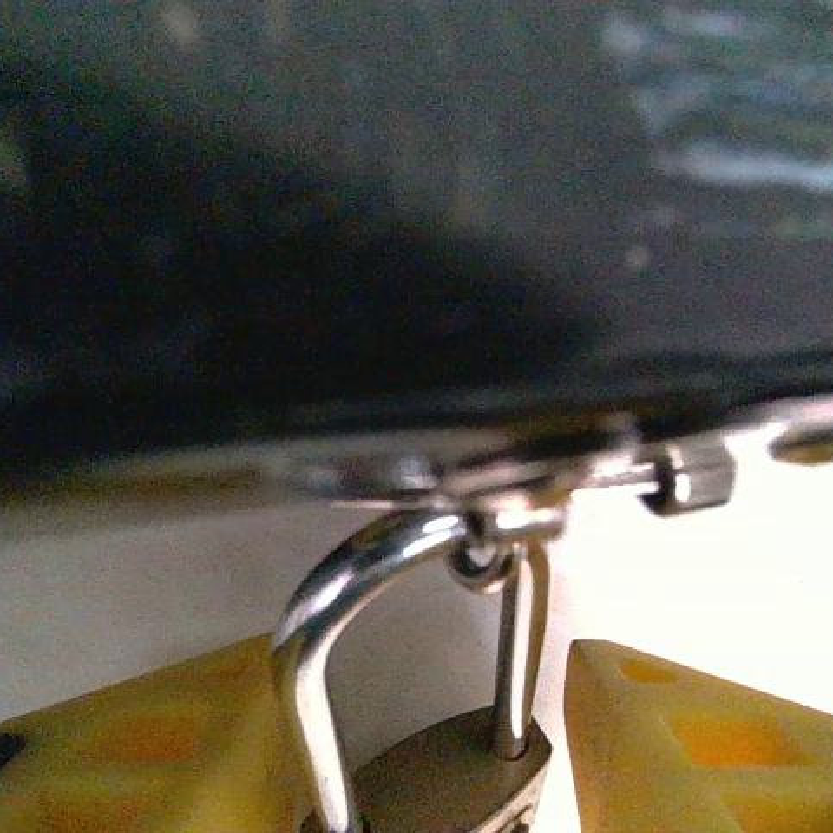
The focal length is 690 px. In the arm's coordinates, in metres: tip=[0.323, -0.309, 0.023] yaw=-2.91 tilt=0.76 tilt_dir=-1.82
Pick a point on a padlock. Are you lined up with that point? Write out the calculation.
Padlock: at (452, 778)
Where the gripper would land, going straight down: (413, 663)
Offset right in the picture ≈ 0.002 m
Offset up in the picture ≈ -0.013 m
Picture right, in the arm's axes = (cos(yaw), sin(yaw)) = (cos(-2.91), sin(-2.91)) = (-0.973, -0.230)
Picture up, in the arm's axes = (-sin(yaw), cos(yaw)) = (0.230, -0.973)
Move = offset right × picture right + offset up × picture up = 0.002 × (-0.973, -0.230) + (-0.013) × (0.230, -0.973) = (-0.005, 0.012) m
New position = tip + move = (0.323, -0.309) + (-0.005, 0.012) = (0.318, -0.297) m
Distance to move = √((-0.005)² + 0.012²) = 0.013 m
Lined up (within 0.02 m)? 0.013 < 0.02, so yes
